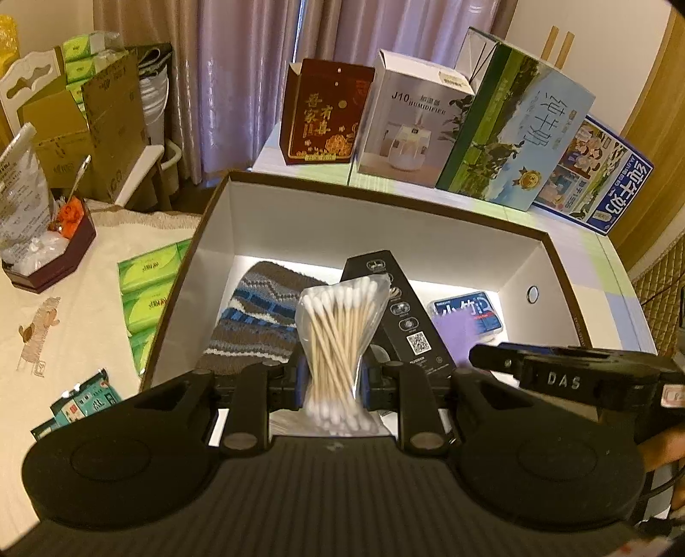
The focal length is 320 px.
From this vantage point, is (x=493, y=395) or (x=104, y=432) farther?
(x=493, y=395)

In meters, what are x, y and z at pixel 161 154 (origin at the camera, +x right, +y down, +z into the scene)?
(-0.665, -0.443, 1.031)

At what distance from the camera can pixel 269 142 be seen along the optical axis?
497mm

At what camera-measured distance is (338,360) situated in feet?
0.43

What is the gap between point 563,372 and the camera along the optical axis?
0.417 feet

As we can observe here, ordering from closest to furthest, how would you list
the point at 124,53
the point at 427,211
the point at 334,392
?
the point at 334,392 < the point at 427,211 < the point at 124,53

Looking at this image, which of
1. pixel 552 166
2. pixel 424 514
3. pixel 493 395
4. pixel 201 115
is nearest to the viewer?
pixel 424 514

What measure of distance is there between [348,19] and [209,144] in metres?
0.88

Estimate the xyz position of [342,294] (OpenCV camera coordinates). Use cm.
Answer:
(0.4, 1.1, 15.3)

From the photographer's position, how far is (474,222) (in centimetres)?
29.2

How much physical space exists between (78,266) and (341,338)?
0.77 meters

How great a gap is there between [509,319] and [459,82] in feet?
1.09

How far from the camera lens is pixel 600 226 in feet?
1.78

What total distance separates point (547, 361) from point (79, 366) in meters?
0.70

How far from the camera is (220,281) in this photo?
0.29 meters

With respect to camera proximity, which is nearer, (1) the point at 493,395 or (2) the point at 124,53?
(1) the point at 493,395

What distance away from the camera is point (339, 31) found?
1006mm

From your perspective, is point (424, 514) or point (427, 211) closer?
point (424, 514)

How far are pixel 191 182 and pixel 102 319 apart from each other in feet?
3.75

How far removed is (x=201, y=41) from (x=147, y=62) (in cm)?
29.4

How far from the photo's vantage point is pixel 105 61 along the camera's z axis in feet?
2.10

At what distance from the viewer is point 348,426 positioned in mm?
115

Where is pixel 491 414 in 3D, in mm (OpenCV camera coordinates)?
(38, 35, 64)
